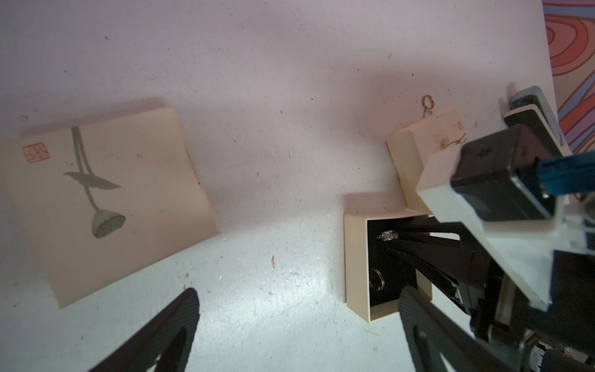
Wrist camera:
**Question:** How far is the point at (236, 128) from where the picture was taken?
**Answer:** ~17.2 cm

**Question:** Checking: how far is the point at (351, 175) from the point at (370, 170)?
**Answer:** ~2.7 cm

**Question:** What's the distance to the point at (190, 32) from the camera position?
**Answer:** ~16.2 cm

**Question:** Work out how far the point at (370, 350) is from the camera's viewpoint.
**Answer:** ~21.4 cm

